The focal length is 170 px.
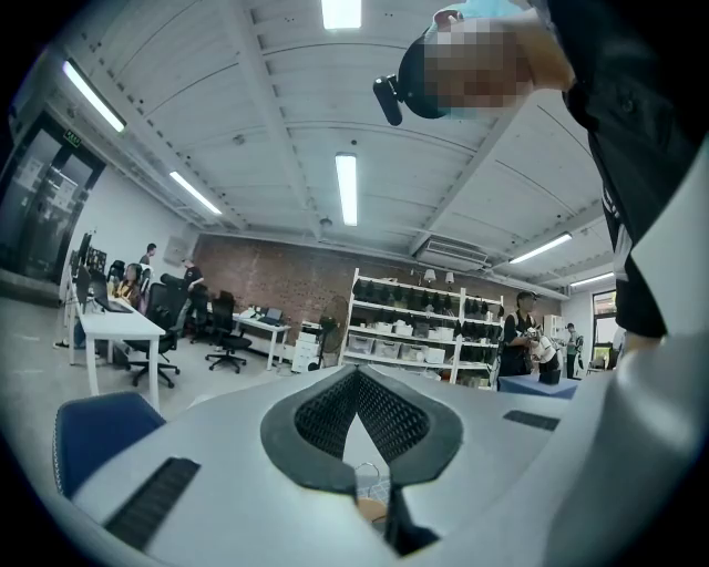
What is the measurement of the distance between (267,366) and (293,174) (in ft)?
9.708

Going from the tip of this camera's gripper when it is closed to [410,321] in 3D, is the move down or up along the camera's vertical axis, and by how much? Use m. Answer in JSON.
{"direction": "down", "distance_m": 0.626}

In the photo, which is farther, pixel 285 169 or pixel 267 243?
pixel 267 243

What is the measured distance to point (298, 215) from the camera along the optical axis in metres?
3.061

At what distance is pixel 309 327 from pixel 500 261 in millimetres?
4096

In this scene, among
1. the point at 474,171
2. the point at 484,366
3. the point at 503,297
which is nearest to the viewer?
the point at 474,171

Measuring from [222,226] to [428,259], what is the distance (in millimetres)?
5066

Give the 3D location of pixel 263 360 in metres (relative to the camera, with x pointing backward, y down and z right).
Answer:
(-2.786, 1.497, -1.767)

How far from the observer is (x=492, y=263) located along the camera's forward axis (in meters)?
3.159

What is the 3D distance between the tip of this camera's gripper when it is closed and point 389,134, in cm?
194.9

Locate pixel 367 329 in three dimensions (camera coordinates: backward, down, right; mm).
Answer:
(-2727, 792, 186)

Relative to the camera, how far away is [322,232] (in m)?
3.532

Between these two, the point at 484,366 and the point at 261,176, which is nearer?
the point at 261,176

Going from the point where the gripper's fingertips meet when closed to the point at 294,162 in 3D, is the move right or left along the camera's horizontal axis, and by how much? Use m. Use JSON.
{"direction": "left", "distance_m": 0.762}

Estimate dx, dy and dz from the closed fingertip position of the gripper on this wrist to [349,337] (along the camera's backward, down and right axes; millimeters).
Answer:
(-2555, 852, -115)

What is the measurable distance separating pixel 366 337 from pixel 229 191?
11.973ft

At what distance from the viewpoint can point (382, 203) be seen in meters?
2.389

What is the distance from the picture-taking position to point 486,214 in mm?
2006

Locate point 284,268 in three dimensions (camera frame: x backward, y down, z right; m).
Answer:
(-3.477, -0.294, -1.564)

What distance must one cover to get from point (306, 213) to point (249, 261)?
6.503 ft

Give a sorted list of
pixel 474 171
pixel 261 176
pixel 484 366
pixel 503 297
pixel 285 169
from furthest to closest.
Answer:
pixel 503 297 > pixel 484 366 > pixel 261 176 > pixel 285 169 > pixel 474 171

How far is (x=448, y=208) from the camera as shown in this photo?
76.74 inches

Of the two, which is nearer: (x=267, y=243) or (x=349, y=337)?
(x=349, y=337)

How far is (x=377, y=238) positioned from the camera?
3.498 meters

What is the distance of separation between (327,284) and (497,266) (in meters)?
3.692

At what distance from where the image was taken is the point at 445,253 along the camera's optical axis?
9.323ft

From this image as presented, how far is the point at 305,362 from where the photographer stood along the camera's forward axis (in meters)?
2.654
